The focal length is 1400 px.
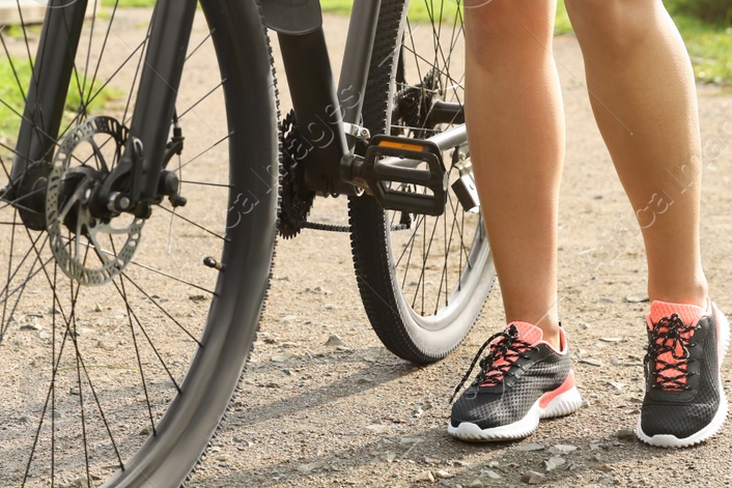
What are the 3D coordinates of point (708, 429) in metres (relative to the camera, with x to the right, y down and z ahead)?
(0.63, 0.34, 2.64)

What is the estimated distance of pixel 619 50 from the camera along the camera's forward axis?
243 centimetres

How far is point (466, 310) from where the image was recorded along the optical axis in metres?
3.29

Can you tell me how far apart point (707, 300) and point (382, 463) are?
0.69 m

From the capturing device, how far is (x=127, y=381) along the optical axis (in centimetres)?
292

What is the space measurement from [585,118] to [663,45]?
15.0 feet

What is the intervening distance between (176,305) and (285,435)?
924mm

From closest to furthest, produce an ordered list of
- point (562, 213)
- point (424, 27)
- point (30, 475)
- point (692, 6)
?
point (30, 475)
point (424, 27)
point (562, 213)
point (692, 6)

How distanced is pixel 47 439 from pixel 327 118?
2.60 feet

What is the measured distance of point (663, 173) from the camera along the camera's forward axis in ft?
8.27

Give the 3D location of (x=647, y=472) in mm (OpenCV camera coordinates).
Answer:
(486, 396, 2495)

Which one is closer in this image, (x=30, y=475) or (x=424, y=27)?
(x=30, y=475)

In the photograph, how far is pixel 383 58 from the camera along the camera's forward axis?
113 inches

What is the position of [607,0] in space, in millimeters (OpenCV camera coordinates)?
(403, -409, 2370)

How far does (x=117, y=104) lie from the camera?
6217 mm

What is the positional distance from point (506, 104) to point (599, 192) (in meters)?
2.64

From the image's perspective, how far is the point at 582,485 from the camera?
243 cm

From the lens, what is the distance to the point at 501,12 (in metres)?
2.53

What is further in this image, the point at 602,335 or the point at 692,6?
the point at 692,6

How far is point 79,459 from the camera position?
2510 millimetres

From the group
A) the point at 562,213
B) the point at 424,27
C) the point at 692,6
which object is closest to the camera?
the point at 424,27

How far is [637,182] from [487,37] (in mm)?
374

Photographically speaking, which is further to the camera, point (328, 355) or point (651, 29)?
point (328, 355)
